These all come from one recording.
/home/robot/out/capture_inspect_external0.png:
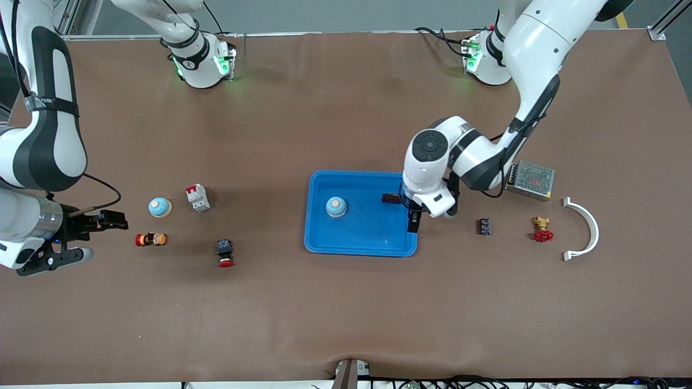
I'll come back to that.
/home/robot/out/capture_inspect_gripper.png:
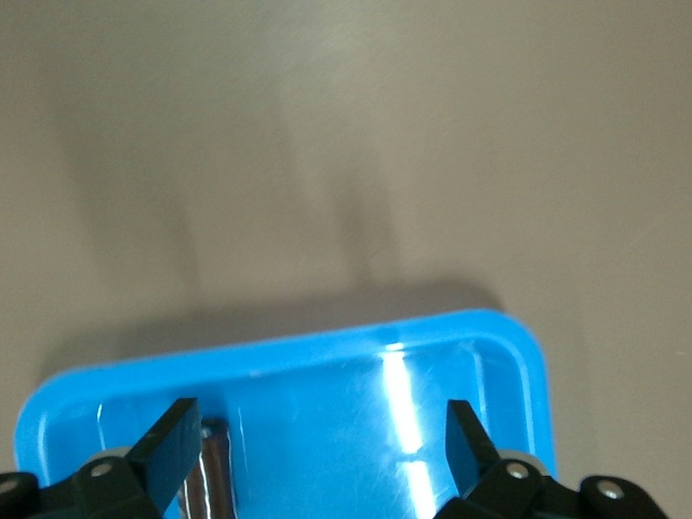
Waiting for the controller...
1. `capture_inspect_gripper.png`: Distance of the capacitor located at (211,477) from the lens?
About 21.0 cm.
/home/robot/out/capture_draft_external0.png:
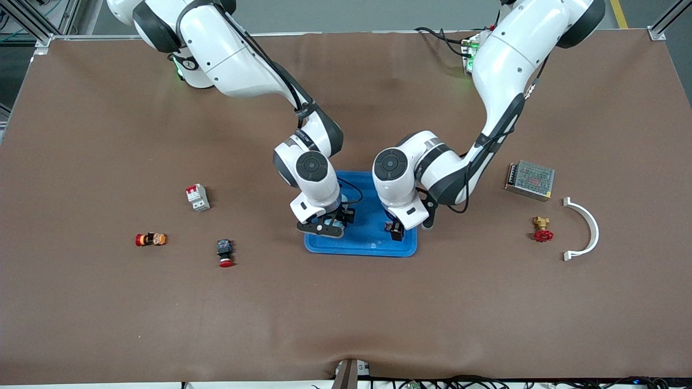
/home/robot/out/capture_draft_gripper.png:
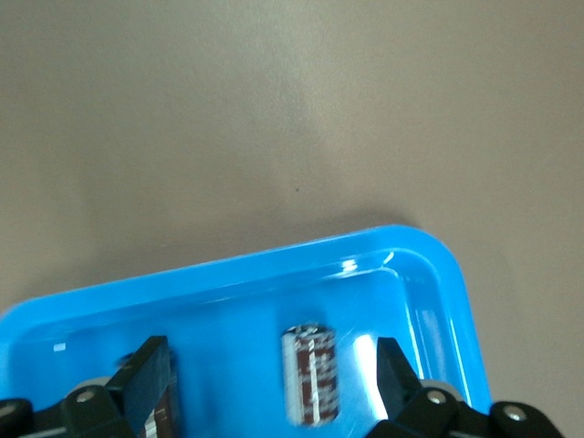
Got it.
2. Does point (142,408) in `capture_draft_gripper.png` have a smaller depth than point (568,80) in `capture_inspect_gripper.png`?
Yes.
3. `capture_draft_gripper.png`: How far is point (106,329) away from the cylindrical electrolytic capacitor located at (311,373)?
About 12.9 cm.
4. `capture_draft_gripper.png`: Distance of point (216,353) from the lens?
About 21.4 cm.
